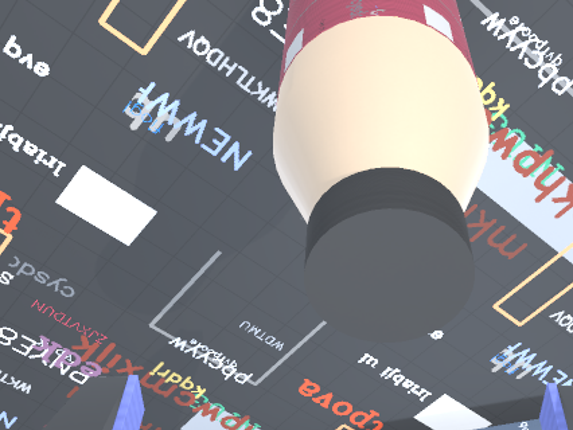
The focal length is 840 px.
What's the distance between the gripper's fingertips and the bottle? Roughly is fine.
Estimated at 2in.

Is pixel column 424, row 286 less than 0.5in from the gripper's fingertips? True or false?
false

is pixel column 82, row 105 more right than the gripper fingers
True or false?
false

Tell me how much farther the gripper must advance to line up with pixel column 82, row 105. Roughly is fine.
7in more.

